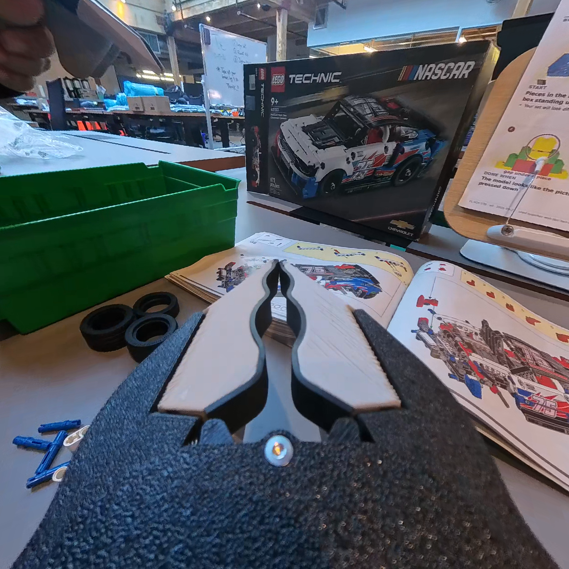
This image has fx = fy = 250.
Measured from the camera, the bin at <110, 223> is 25.0 cm away.
The distance from the camera to the spot at pixel <190, 121> exceeds that to the open instruction booklet at <453, 330> by 279.1 cm.
From the viewpoint of this photo, the printed sheet at <518, 151> is 31.9 cm away.
In the real scene, the spot at pixel <20, 551> and the open instruction booklet at <453, 330> are separated by 30.4 cm, point to point.
Seen from the camera, the Lego set box at <354, 144> lies at a depth of 46.9 cm.
The real-world distance between the printed sheet at <518, 151> and the Lego set box at <354, 144> is approximately 23.7 cm.
Along the camera's viewing axis, the spot at pixel <281, 372> is 21.5 cm out.
